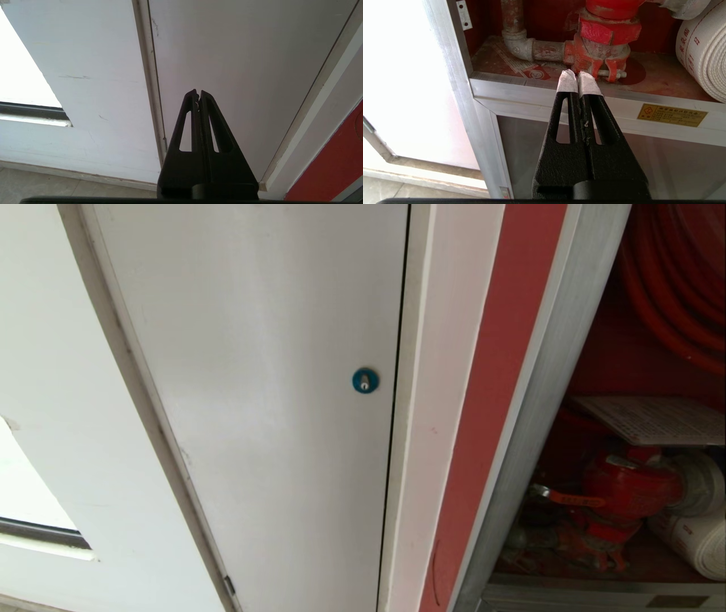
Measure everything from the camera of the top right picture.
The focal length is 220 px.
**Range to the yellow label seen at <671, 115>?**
12.6 in.

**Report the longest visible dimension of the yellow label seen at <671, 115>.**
3.6 in.

